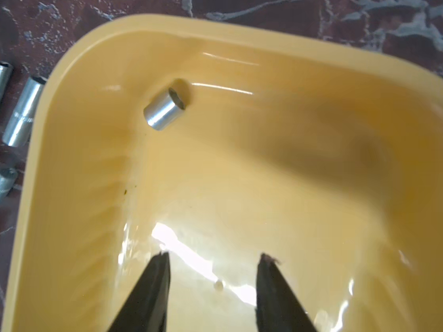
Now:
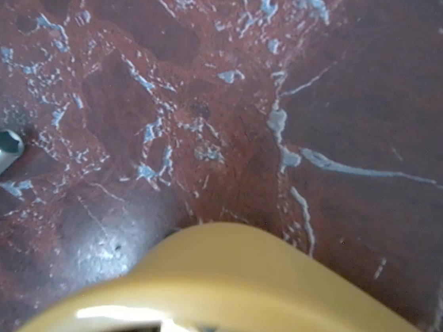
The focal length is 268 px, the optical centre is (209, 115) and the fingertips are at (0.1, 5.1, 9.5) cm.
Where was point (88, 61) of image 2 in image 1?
[73, 18]
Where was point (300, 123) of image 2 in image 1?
out of view
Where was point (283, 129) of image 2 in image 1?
[192, 7]
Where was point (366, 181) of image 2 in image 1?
[248, 16]
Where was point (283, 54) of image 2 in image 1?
out of view
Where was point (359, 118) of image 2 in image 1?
out of view
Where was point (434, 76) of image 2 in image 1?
out of view
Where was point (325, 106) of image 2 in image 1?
out of view
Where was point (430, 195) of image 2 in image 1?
[287, 8]
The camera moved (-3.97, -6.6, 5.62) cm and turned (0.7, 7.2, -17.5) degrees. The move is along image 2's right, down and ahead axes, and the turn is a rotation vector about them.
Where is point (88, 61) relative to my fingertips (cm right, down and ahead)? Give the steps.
Same point in image 1: (73, 18)
Lens distortion: small
Without the rotation = (73, 18) rotated by (-0.7, -7.2, 17.5) degrees = (68, -29)
Disparity in y = -29 - 61 = -90 px
Pixels from centre = -29 - 115 = -144 px
Depth = (focal length * move down - pixels from centre * move ahead) / disparity = (268 * (-6.6) - (-144) * 5.62) / (-90) = (-1768.8 - (-809.28)) / (-90) = -959.52 / (-90) = 10.7 cm
Right of the camera ≈ -4.8 cm
Down from the camera ≈ -2.0 cm
Offset = (right, down, depth) - fingertips = (-4.8, -2.0, 10.7) - (0.1, 5.1, 9.5) = (-4.9, -7.1, 1.2) cm
Between the fingers? no
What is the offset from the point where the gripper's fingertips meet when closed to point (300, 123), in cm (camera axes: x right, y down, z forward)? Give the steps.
Same point in image 1: out of view, so can't triangulate
Depth ≈ 10.1 cm
Right of the camera = (x - centre x) * depth / focal length = (300 - 209) * 10.1 / 268 = 3.4 cm
Down from the camera = (y - centre y) * depth / focal length = (123 - 115) * 10.1 / 268 = 0.3 cm
Offset = (right, down, depth) - fingertips = (3.4, 0.3, 10.1) - (0.1, 5.1, 9.5) = (3.3, -4.8, 0.6) cm
Between the fingers? no
